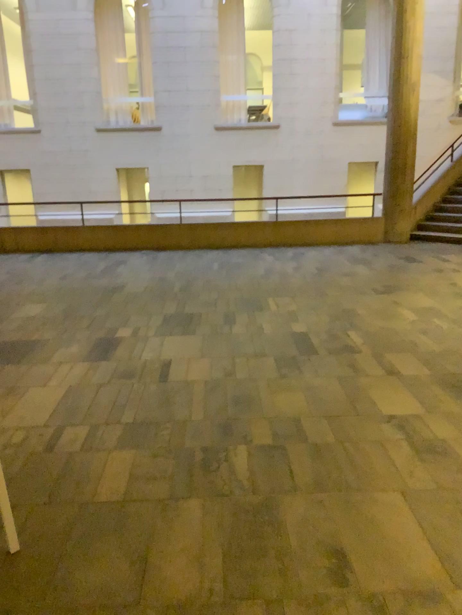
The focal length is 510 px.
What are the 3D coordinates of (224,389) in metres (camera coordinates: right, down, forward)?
(-0.04, 0.62, 3.59)

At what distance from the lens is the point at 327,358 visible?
407cm

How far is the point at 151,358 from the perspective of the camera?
4125 millimetres

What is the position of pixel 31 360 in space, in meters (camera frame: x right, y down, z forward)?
(-1.59, 0.48, 4.12)

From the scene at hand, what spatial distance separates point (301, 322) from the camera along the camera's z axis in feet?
15.9

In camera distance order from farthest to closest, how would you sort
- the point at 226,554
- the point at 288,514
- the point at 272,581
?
the point at 288,514 > the point at 226,554 > the point at 272,581

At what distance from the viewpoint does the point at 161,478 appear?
2.57 m

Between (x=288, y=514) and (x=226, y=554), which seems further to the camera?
(x=288, y=514)

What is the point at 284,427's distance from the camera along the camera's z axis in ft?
10.0

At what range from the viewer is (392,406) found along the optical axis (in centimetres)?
328

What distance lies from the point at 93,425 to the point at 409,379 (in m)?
2.18

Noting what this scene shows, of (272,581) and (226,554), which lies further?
(226,554)

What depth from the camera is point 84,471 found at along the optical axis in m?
2.64

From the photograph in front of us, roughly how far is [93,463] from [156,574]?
87cm

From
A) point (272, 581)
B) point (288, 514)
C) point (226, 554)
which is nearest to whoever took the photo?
point (272, 581)

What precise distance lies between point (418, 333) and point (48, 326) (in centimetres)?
336

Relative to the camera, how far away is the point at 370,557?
2.03 metres

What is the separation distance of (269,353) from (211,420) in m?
1.17

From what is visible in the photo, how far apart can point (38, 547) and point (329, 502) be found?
127cm

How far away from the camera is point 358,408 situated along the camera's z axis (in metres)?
3.25

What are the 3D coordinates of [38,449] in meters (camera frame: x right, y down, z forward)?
(-1.06, 0.82, 2.85)

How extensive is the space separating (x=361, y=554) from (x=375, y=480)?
20.9 inches
